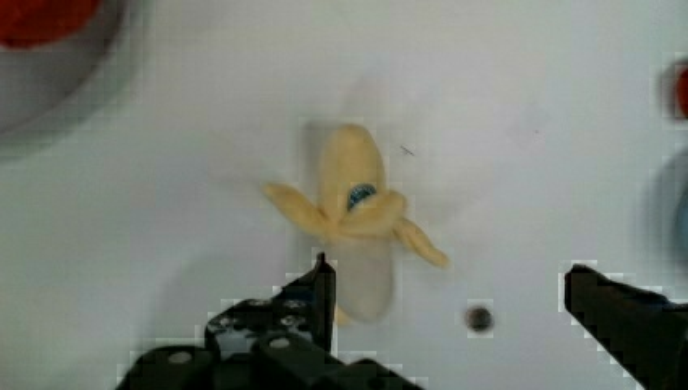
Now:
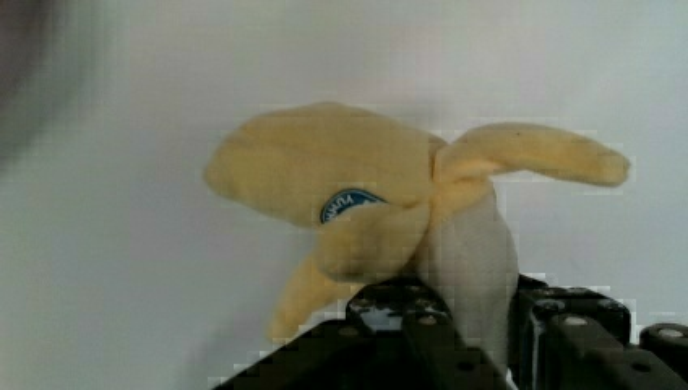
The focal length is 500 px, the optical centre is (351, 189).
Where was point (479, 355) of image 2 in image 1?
on the gripper
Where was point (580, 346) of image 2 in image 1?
on the gripper
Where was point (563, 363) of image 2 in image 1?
on the gripper
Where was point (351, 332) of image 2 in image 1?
on the gripper
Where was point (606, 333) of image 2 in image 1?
on the gripper
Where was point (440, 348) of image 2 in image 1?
on the gripper
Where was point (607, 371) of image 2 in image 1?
on the gripper
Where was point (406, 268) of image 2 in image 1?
moved
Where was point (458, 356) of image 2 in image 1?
on the gripper
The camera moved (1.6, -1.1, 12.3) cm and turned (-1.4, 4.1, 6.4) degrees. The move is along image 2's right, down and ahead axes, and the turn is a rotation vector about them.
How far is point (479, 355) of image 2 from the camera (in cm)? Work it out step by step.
Match in image 1: it moves with the camera, so can't triangulate
Estimated depth ≈ 9.0 cm
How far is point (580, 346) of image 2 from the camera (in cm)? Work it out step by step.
Match in image 1: it moves with the camera, so can't triangulate
Estimated depth ≈ 10.8 cm
